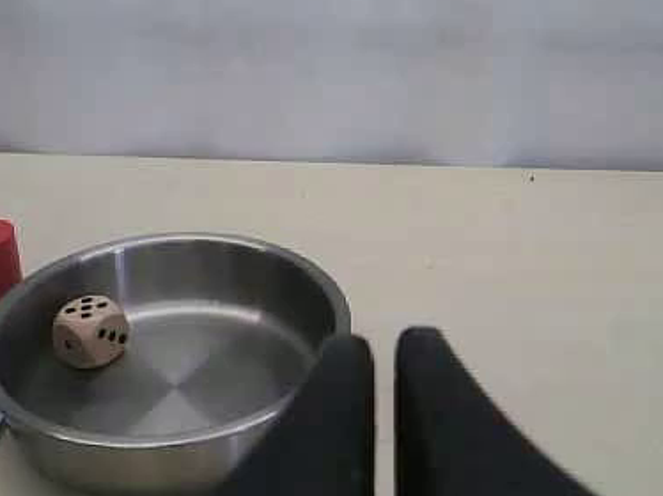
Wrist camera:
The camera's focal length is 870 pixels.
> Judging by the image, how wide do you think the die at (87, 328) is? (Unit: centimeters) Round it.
4 centimeters
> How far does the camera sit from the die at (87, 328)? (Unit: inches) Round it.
18 inches
